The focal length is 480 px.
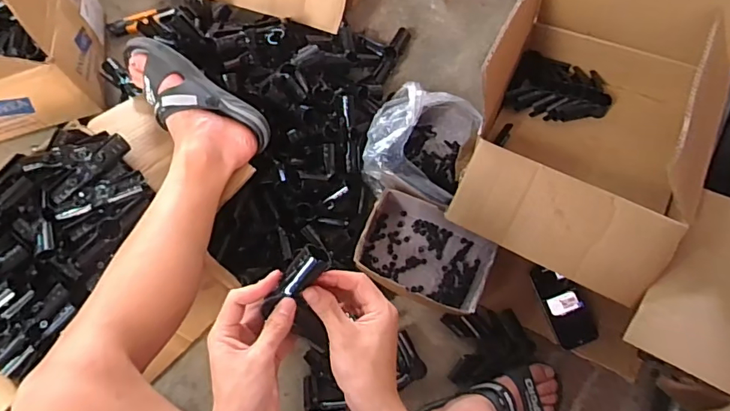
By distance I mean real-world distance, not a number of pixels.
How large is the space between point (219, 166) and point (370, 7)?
0.519 meters

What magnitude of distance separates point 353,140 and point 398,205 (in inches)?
5.68

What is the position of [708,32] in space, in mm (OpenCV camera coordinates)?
(486, -244, 676)

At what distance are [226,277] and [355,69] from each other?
47.4cm

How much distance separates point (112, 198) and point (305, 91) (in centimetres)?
35.0

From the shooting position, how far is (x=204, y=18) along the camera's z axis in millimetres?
886

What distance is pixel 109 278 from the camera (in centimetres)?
60.8

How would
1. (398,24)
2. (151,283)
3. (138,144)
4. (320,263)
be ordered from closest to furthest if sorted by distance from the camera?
(320,263)
(151,283)
(138,144)
(398,24)

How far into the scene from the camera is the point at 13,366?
0.669m

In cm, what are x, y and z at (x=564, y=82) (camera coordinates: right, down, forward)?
(34.9, -21.4, 83.6)

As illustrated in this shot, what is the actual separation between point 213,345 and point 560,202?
0.506 metres

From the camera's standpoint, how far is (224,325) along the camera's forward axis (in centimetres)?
44.7

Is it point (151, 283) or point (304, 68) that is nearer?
point (151, 283)

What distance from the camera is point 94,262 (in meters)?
0.691

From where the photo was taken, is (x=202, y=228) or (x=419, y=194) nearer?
(x=202, y=228)

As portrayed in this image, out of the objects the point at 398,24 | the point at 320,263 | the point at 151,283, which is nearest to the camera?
the point at 320,263

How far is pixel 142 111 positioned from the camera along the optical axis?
806 mm

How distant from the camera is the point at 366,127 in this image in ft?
2.680

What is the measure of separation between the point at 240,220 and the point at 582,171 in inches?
24.40

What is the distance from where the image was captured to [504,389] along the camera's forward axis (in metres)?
0.723

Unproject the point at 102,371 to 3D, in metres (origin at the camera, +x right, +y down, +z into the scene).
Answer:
(-0.293, 0.185, 0.533)

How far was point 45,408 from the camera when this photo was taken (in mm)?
495
